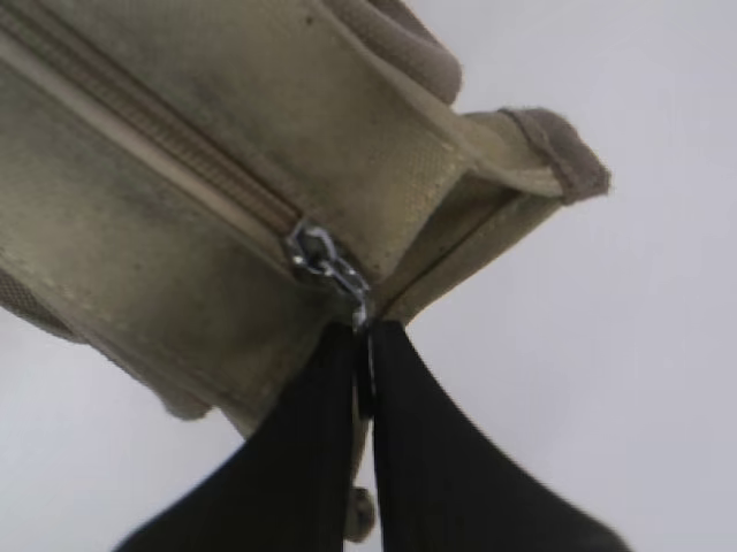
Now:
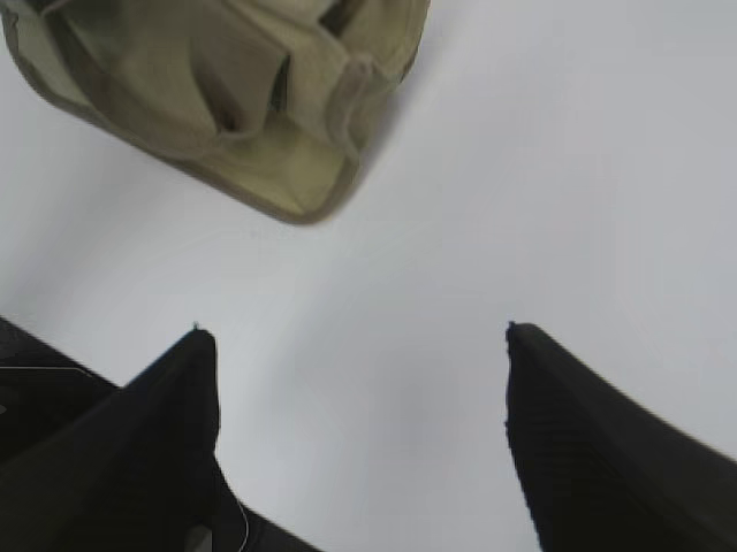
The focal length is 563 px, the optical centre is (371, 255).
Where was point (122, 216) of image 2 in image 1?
out of view
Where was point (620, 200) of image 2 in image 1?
[590, 331]
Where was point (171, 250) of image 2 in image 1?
[6, 387]
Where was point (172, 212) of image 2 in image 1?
[6, 335]
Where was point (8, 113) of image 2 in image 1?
out of view
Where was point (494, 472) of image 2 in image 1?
out of view
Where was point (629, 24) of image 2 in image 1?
[661, 107]
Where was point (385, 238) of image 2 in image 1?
hidden
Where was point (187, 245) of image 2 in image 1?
[30, 381]
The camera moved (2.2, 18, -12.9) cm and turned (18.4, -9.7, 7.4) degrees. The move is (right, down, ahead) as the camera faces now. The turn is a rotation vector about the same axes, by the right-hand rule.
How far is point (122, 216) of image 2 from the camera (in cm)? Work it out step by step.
In image 1: out of view, so can't triangulate
Depth: about 39.9 cm
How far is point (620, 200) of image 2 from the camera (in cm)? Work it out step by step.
In image 1: (590, 331)
Lens distortion: small
With the camera's turn undone = (590, 331) rotated by (-18.4, 9.7, -7.4) degrees = (762, 505)
Parallax in y = 505 - 200 = 305 px
Pixels from centre = 505 - 255 = 250 px
Depth = (focal length * move down - pixels from centre * move ahead) / parallax = (563 * 18 - 250 * (-12.9)) / 305 = (10134 - (-3225)) / 305 = 13359 / 305 = 43.8 cm
